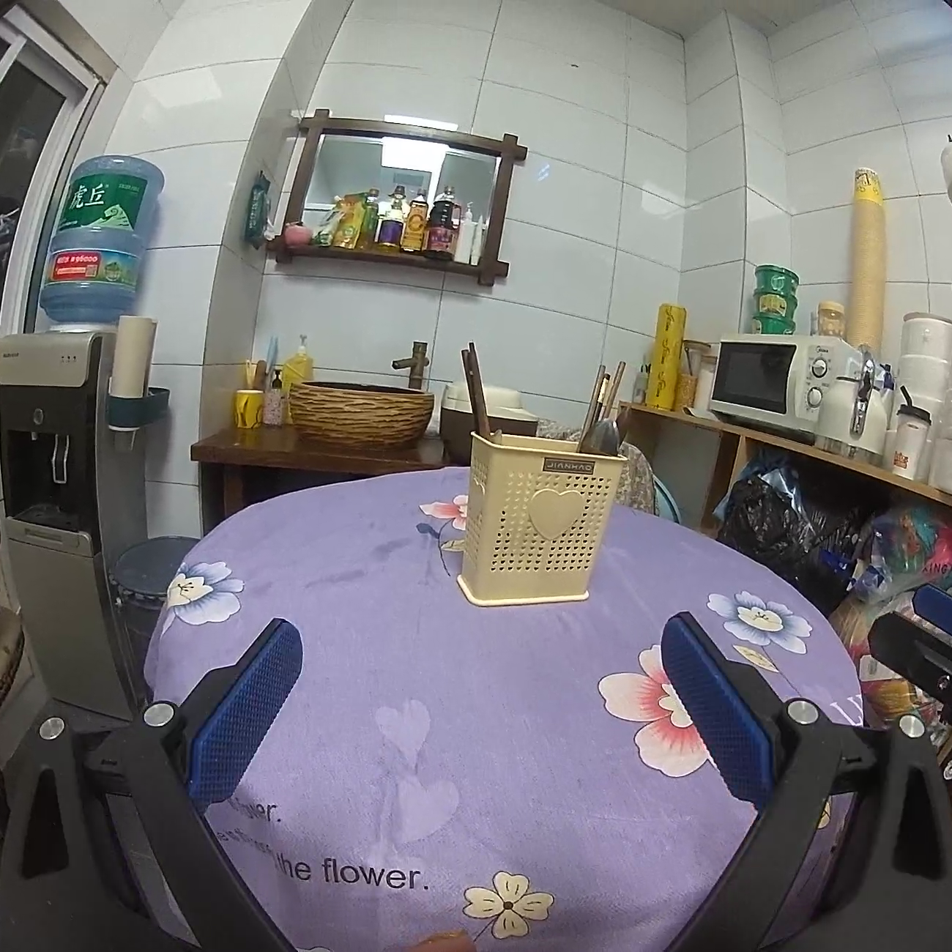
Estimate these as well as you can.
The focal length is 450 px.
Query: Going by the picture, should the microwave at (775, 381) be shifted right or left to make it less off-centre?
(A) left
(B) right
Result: A
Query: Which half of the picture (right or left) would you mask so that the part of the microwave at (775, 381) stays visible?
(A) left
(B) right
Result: A
